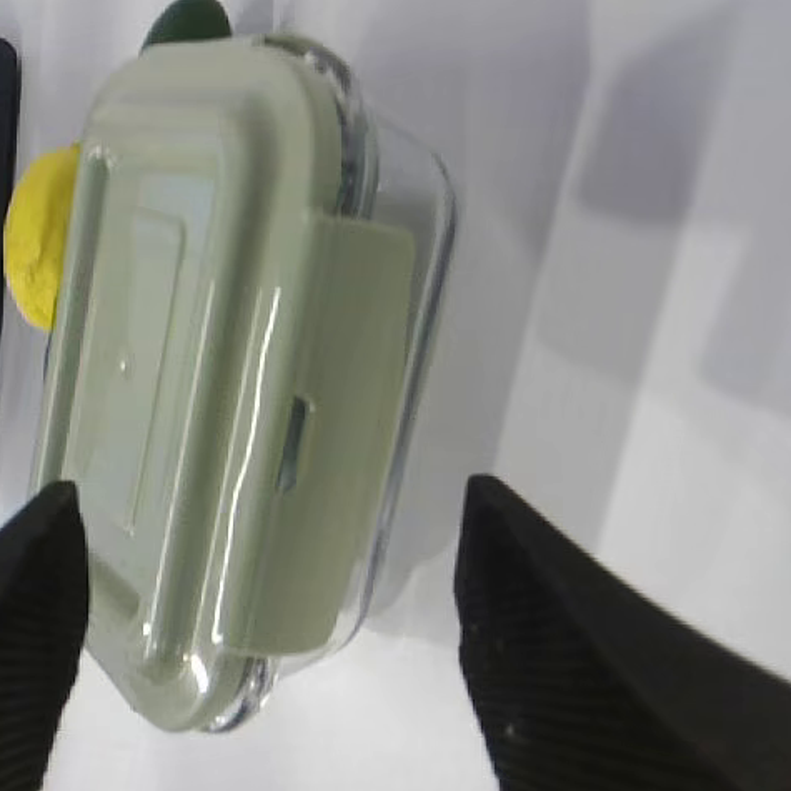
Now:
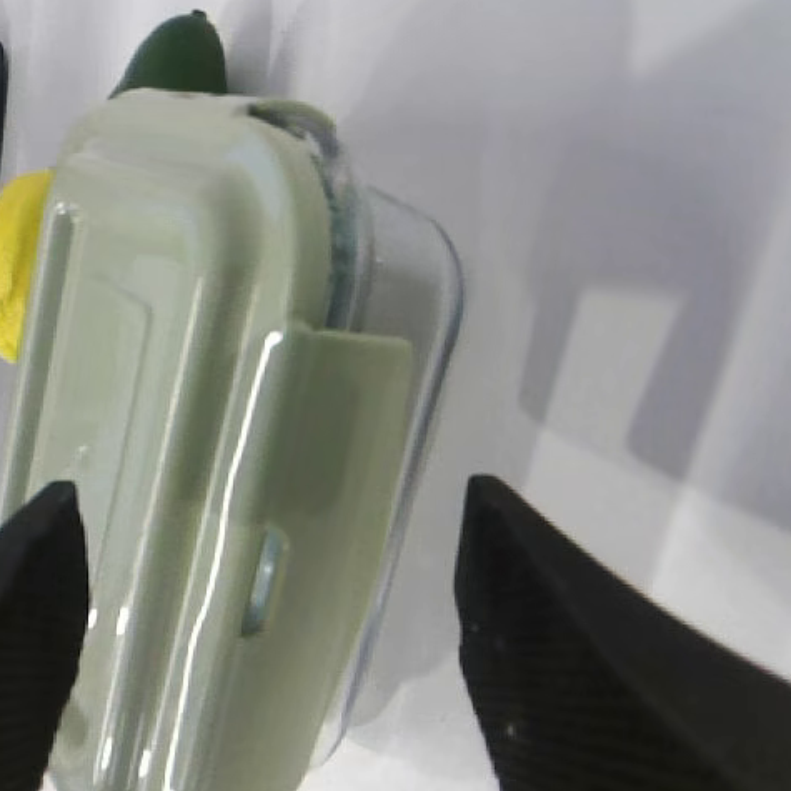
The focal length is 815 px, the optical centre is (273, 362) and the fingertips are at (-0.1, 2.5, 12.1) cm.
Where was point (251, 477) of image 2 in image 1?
[280, 354]
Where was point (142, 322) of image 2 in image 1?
[176, 238]
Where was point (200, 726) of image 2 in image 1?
[244, 576]
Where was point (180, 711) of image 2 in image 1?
[225, 565]
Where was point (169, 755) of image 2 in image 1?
[216, 606]
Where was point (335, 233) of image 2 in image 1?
[345, 146]
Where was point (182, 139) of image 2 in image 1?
[207, 74]
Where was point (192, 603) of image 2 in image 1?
[231, 475]
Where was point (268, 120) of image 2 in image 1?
[284, 48]
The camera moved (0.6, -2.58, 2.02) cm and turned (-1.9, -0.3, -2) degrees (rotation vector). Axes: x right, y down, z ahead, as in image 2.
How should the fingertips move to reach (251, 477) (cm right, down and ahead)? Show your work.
In image 1: (280, 354)
Lens distortion: small
Without the rotation = (280, 354) rotated by (1.9, 0.3, 2) degrees = (285, 327)
Parallax in y = 327 - 477 = -150 px
Pixels from centre = 327 - 362 = -35 px
Depth = (focal length * move down - pixels from centre * move ahead) / parallax = (815 * (-2.58) - (-35) * 2.02) / (-150) = (-2102.7 - (-70.7)) / (-150) = -2032 / (-150) = 13.5 cm
Right of the camera = (x - centre x) * depth / focal length = (251 - 273) * 13.5 / 815 = -0.4 cm
Down from the camera = (y - centre y) * depth / focal length = (477 - 362) * 13.5 / 815 = 1.9 cm
Offset = (right, down, depth) - fingertips = (-0.4, 1.9, 13.5) - (-0.1, 2.5, 12.1) = (-0.3, -0.6, 1.4) cm
Would closing now pinch that exact spot? no
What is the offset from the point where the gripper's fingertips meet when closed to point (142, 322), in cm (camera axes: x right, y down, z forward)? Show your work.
In image 1: (176, 238)
Lens distortion: small
Without the rotation = (176, 238) rotated by (1.9, 0.3, 2) degrees = (185, 207)
Parallax in y = 207 - 322 = -115 px
Pixels from centre = 207 - 362 = -155 px
Depth = (focal length * move down - pixels from centre * move ahead) / parallax = (815 * (-2.58) - (-155) * 2.02) / (-115) = (-2102.7 - (-313.1)) / (-115) = -1789.6 / (-115) = 15.6 cm
Right of the camera = (x - centre x) * depth / focal length = (142 - 273) * 15.6 / 815 = -2.5 cm
Down from the camera = (y - centre y) * depth / focal length = (322 - 362) * 15.6 / 815 = -0.8 cm
Offset = (right, down, depth) - fingertips = (-2.5, -0.8, 15.6) - (-0.1, 2.5, 12.1) = (-2.4, -3.3, 3.5) cm
Would closing now pinch that exact spot? no
